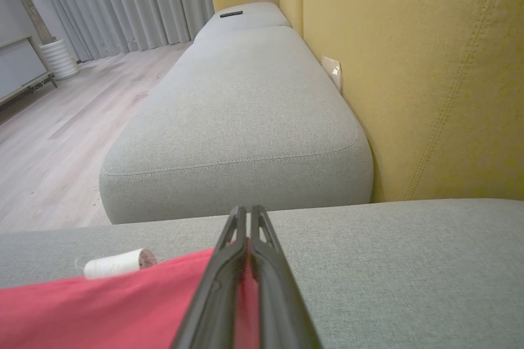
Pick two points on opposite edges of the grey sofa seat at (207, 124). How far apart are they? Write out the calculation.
Real size: about 49.9 cm
Endpoints: (124, 131), (351, 112)
Size in the image = sqrt((351 - 124)^2 + (131 - 112)^2) = 228 px
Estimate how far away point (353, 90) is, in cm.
54.0
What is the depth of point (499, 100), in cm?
27.1
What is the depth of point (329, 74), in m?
0.691
